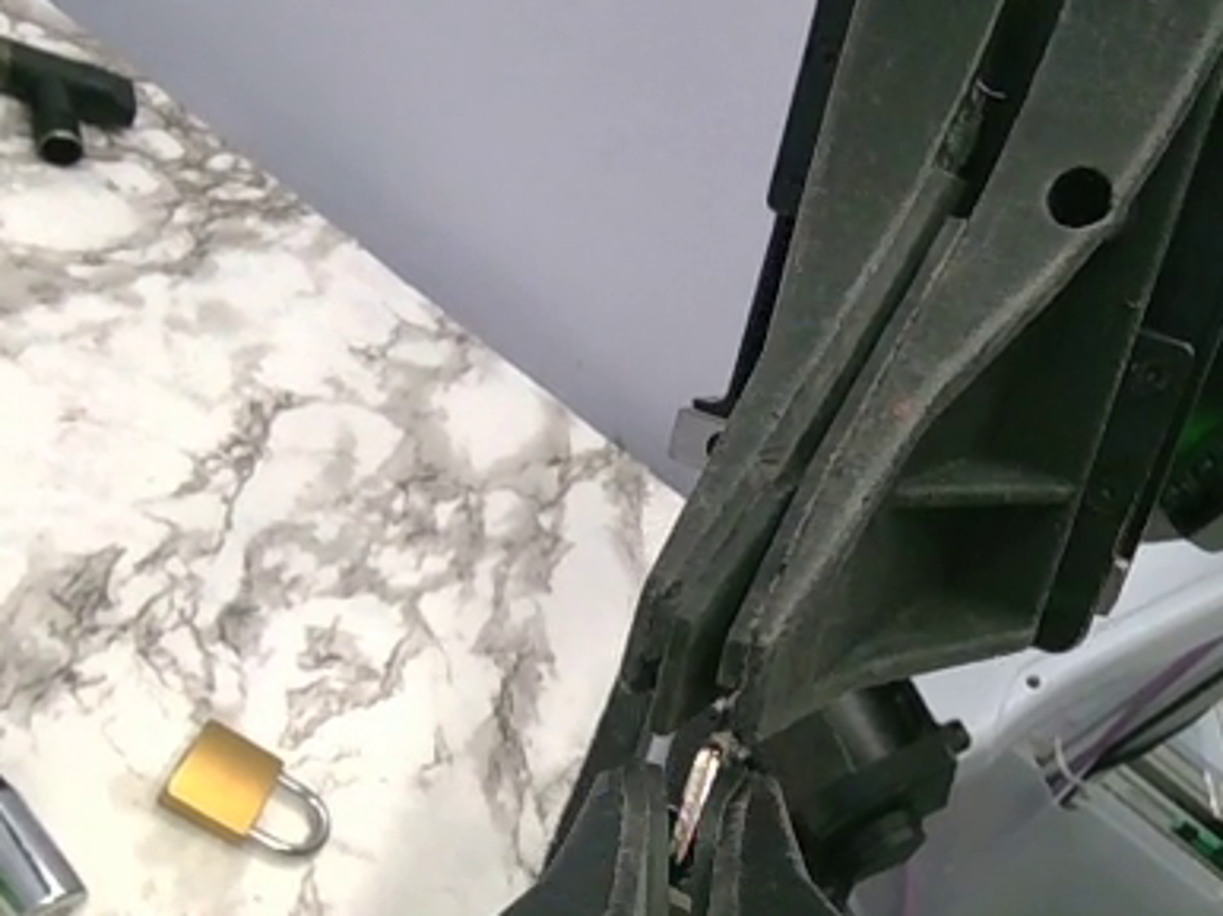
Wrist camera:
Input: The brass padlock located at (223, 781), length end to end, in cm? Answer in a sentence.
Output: Measured along its longest side, the brass padlock located at (223, 781) is about 5.9 centimetres.
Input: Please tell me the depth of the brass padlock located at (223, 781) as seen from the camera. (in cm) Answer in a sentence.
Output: The distance between the lens and the brass padlock located at (223, 781) is 43.3 centimetres.
